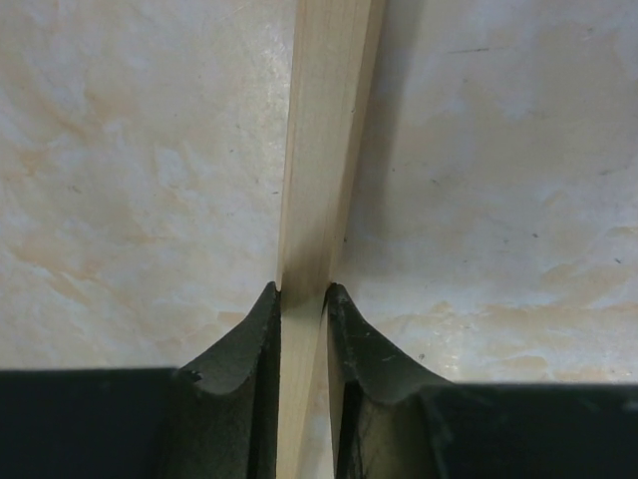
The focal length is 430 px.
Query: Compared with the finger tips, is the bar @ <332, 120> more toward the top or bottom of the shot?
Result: Top.
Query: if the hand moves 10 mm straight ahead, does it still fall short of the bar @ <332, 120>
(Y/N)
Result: Y.
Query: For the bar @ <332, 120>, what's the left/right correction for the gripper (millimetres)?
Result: 7 mm to the right.
